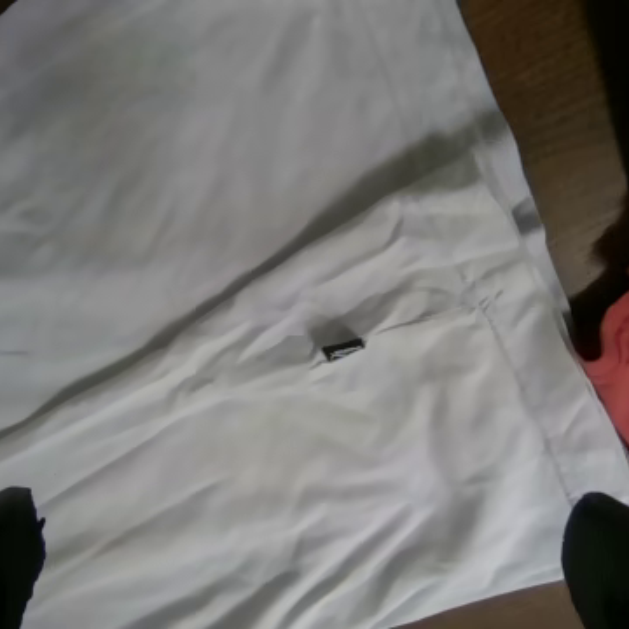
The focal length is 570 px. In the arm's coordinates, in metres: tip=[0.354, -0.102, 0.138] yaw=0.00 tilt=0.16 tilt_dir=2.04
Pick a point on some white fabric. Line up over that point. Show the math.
White fabric: at (60, 276)
Spot straight below the gripper: (330, 299)
Error right in the picture ≈ -0.115 m
Error up in the picture ≈ 0.008 m
Picture right, in the arm's axes = (cos(yaw), sin(yaw)) = (cos(0.00), sin(0.00)) = (1.000, 0.000)
Picture up, in the arm's axes = (-sin(yaw), cos(yaw)) = (0.000, 1.000)
Move = error right · picture right + error up · picture up = -0.115 · (1.000, 0.000) + 0.008 · (0.000, 1.000) = (-0.115, 0.008) m
Target = tip + move = (0.354, -0.102) + (-0.115, 0.008) = (0.239, -0.094) m
Length of the move = √((-0.115)² + 0.008²) = 0.115 m
Lined up already (within 0.02 m)? 0.115 ≥ 0.02, so no
